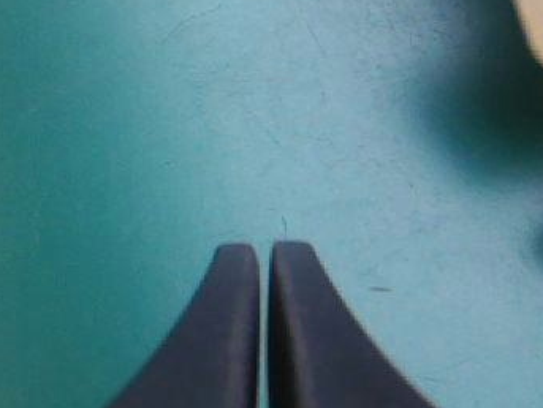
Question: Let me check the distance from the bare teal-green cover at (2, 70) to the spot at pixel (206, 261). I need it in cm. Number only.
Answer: 14.9

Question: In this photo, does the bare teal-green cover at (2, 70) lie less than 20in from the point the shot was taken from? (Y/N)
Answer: Y

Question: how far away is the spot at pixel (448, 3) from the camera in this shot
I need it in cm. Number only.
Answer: 40.8

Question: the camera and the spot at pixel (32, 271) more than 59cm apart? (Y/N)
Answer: N

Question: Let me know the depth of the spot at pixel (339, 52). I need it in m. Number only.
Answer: 0.399

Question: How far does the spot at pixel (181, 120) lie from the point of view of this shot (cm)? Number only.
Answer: 38.7

